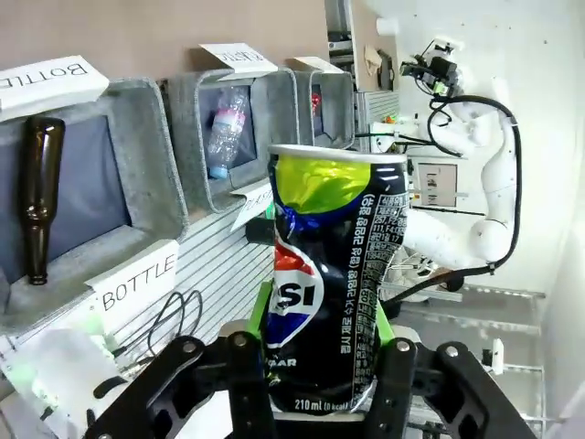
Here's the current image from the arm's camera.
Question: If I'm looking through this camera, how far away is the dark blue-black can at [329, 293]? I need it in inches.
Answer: 4.3 in

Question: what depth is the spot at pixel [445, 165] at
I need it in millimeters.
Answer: 2674 mm

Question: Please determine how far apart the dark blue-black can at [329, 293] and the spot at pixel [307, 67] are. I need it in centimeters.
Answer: 76.7 cm

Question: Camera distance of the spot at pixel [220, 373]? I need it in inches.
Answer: 4.0 in

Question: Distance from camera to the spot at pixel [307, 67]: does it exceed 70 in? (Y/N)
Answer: N

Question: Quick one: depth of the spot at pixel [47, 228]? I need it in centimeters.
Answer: 31.3 cm

